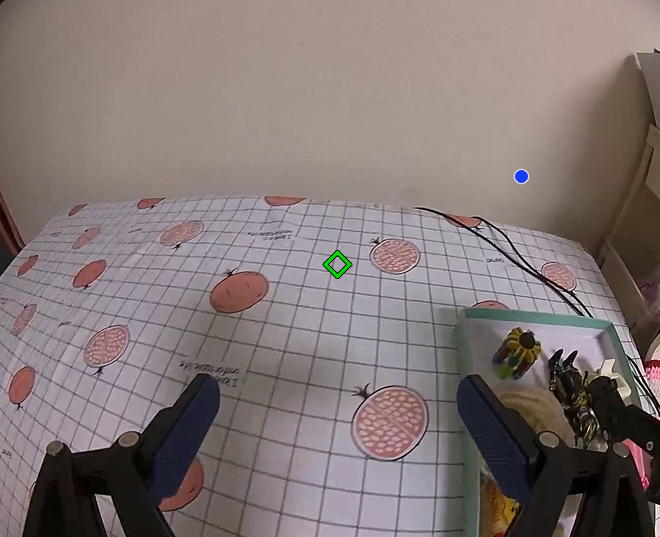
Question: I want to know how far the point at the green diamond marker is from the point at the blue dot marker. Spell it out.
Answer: Fourteen inches.

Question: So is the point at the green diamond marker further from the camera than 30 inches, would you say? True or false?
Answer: False.

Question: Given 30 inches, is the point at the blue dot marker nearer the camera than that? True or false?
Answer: True.

